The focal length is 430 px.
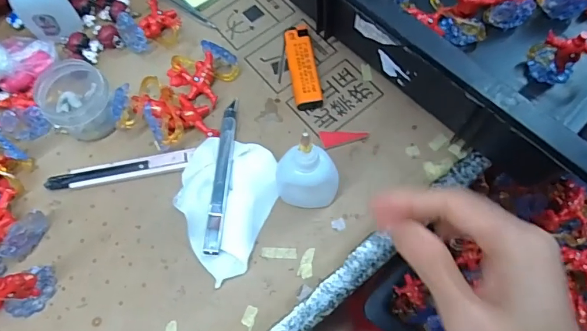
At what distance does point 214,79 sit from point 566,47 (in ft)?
0.939

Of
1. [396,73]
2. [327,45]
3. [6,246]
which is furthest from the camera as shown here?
[327,45]

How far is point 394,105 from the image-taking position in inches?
14.62

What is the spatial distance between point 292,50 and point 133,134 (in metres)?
0.156

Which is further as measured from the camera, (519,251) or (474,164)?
(474,164)

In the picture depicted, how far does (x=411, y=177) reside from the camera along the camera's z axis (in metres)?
0.347

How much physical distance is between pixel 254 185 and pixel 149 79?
13.7 centimetres

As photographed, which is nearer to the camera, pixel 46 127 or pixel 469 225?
pixel 469 225

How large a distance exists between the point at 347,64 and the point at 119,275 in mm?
258

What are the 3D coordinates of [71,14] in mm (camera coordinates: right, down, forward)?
(-204, -138, 397)

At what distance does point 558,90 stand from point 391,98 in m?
0.144

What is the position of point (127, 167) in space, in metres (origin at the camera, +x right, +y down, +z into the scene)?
(-0.135, 0.002, 0.352)

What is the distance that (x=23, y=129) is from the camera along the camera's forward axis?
36.4cm

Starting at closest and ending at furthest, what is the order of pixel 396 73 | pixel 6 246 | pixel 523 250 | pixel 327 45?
pixel 523 250
pixel 6 246
pixel 396 73
pixel 327 45

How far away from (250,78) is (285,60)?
0.118ft

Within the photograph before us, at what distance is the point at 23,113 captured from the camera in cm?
35.6

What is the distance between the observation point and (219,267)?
31.6cm

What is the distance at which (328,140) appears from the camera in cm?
35.9

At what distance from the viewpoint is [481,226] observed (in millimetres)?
206

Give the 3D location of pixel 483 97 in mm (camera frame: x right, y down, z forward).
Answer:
(117, -42, 267)

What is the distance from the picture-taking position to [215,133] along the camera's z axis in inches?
14.25

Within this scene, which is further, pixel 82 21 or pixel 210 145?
pixel 82 21

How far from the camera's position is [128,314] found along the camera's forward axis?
1.025ft
